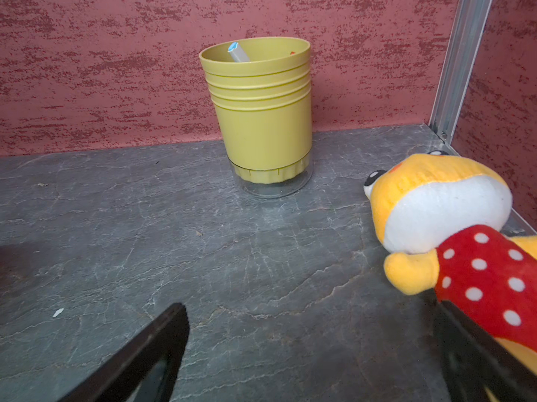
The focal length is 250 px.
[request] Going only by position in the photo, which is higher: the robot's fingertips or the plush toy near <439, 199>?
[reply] the plush toy near <439, 199>
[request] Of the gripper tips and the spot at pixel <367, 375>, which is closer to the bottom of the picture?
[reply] the spot at pixel <367, 375>
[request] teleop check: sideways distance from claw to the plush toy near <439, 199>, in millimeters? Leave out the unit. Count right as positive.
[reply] +101
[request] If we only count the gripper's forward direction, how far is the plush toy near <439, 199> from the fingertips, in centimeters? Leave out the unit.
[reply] 10.3
